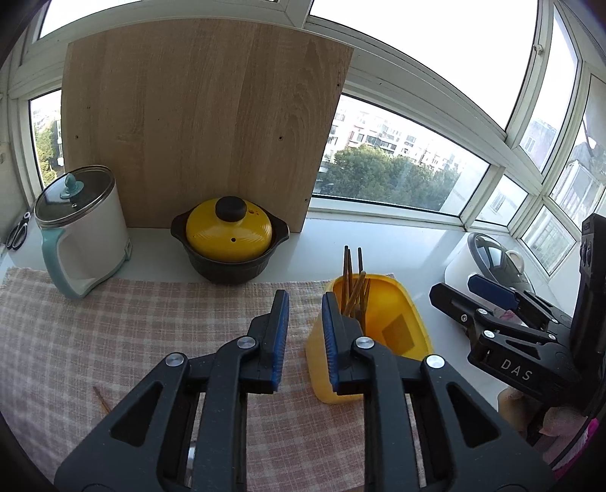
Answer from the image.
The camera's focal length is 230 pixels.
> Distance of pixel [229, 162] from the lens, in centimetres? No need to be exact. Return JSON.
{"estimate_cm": 39}
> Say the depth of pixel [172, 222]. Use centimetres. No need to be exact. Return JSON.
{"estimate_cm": 35}
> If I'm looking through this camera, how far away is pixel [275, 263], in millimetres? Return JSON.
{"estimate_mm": 447}
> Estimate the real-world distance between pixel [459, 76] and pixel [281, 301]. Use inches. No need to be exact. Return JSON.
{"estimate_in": 30}
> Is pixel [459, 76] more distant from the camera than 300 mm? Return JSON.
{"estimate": true}
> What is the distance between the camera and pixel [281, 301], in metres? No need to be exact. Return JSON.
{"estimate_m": 0.11}
